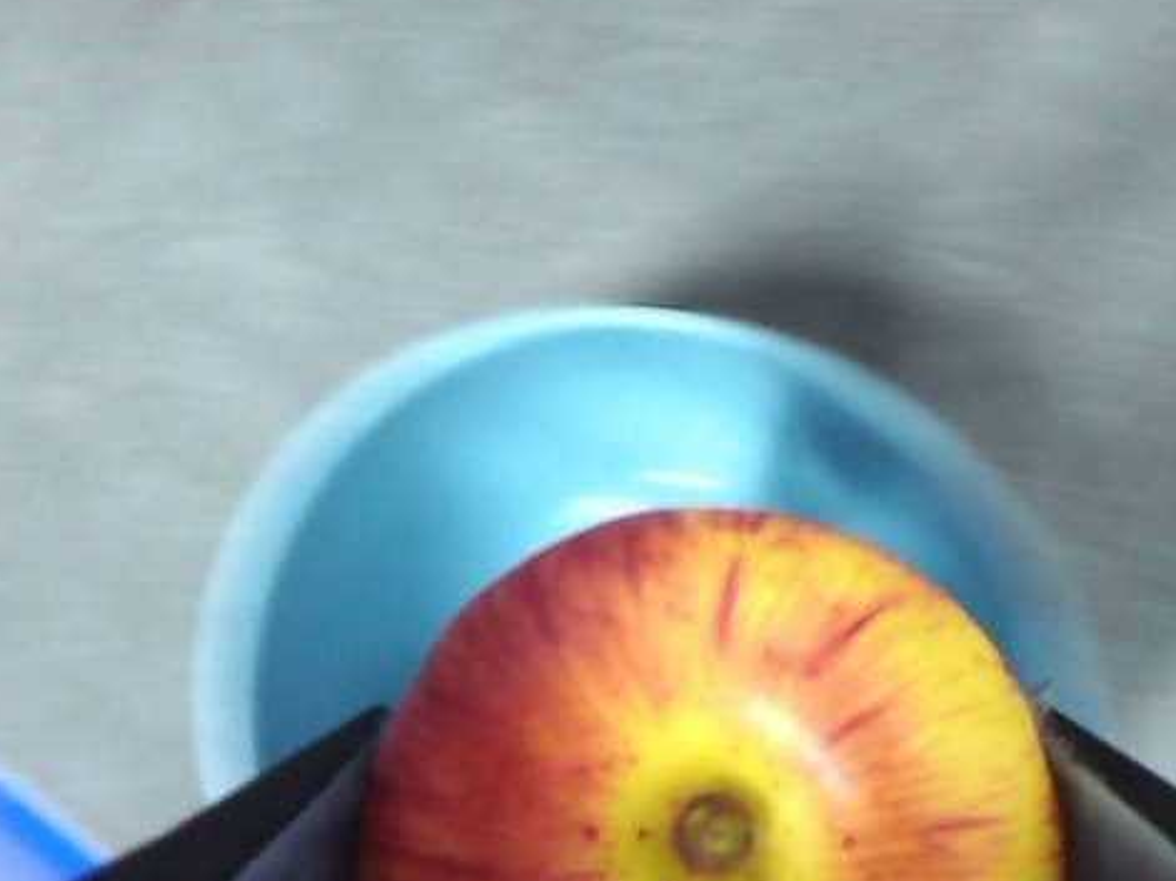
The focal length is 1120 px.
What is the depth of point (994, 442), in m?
0.199
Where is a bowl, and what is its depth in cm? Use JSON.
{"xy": [498, 485], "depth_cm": 20.1}
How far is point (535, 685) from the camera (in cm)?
10.2
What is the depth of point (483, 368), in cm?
17.0
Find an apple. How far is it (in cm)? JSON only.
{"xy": [715, 822], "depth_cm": 9.8}
